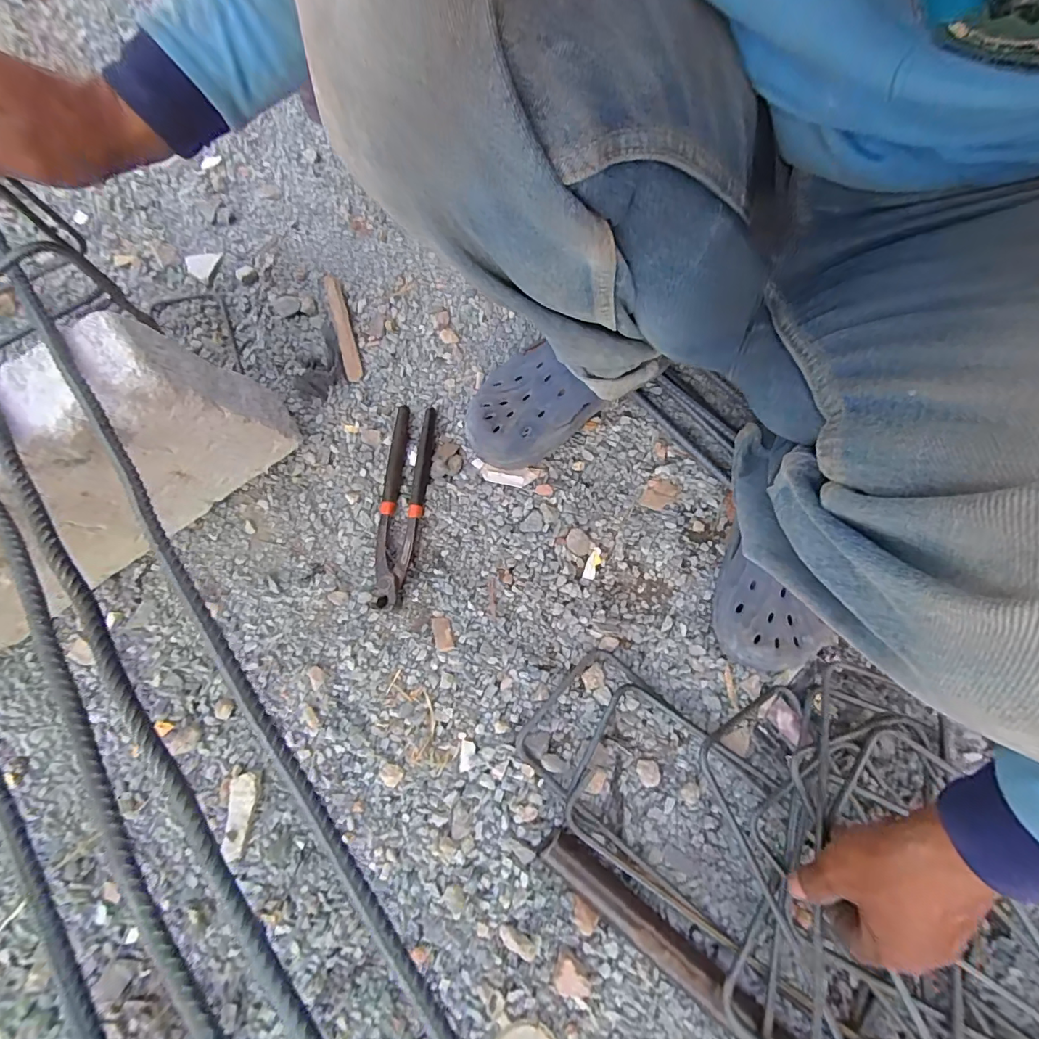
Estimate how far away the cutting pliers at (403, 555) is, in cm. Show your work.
Opposite edges: (427, 409), (393, 608)
Real size across the line of sight: about 21.2 cm
Size in the image = sqrt((427 - 393)^2 + (608 - 409)^2) = 202 px
Focal length: about 490 px
Distance = focal length * real size / size in the image = 490 * 21.2 / 202 = 51.4 cm
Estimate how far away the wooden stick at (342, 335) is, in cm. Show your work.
Opposite edges: (329, 275), (357, 382)
Real size across the line of sight: about 13.1 cm
Size in the image = sqrt((357 - 329)^2 + (382 - 275)^2) = 111 px
Distance = focal length * real size / size in the image = 490 * 13.1 / 111 = 57.8 cm
